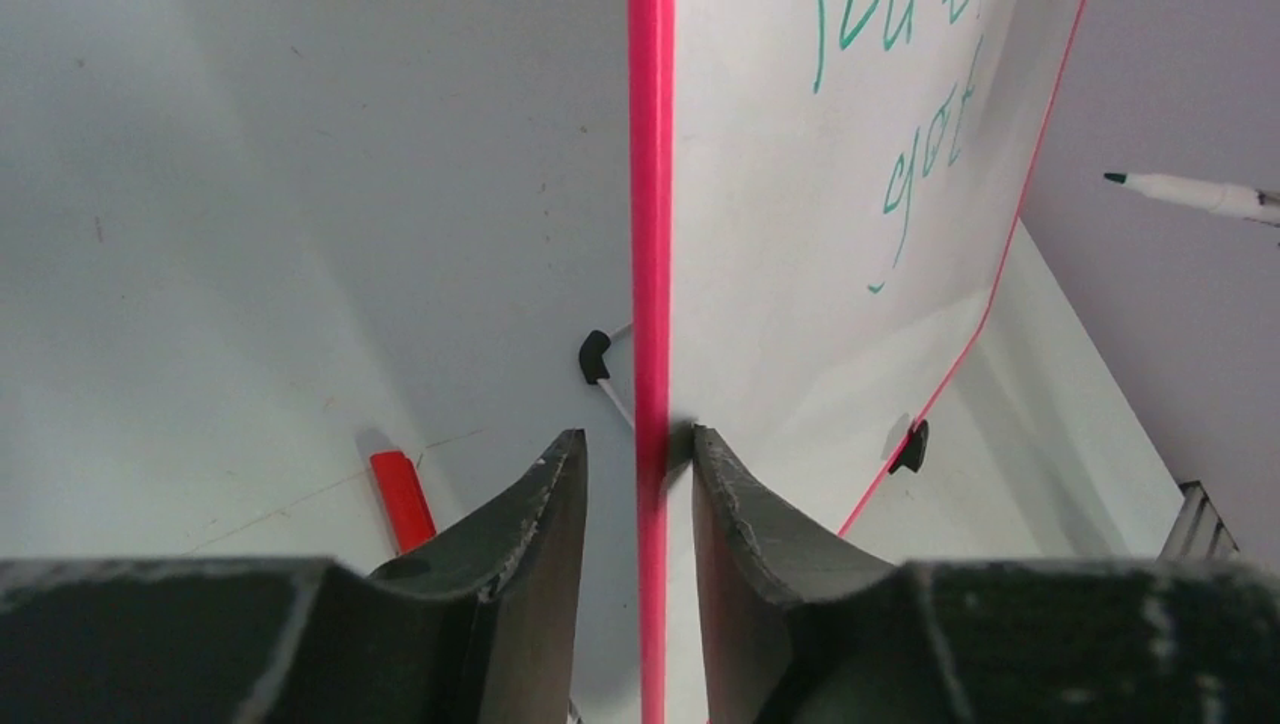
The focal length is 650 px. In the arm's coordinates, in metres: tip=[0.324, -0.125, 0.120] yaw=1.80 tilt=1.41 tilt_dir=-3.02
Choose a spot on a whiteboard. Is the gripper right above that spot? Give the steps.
Whiteboard: pixel (859, 109)
Going straight down, the gripper lands at: (637, 445)
Offset right in the picture ~ 0.032 m
Offset up in the picture ~ 0.079 m
Picture right, in the arm's axes = (cos(yaw), sin(yaw)) = (cos(1.80), sin(1.80)) = (-0.227, 0.974)
Picture up, in the arm's axes = (-sin(yaw), cos(yaw)) = (-0.974, -0.227)
Move = offset right * picture right + offset up * picture up = 0.032 * (-0.227, 0.974) + 0.079 * (-0.974, -0.227) = (-0.084, 0.013) m
New position = tip + move = (0.324, -0.125) + (-0.084, 0.013) = (0.240, -0.112) m
Length of the move = sqrt((-0.084)**2 + 0.013**2) = 0.085 m
Lined up (within 0.02 m)? 0.085 >= 0.02, so no
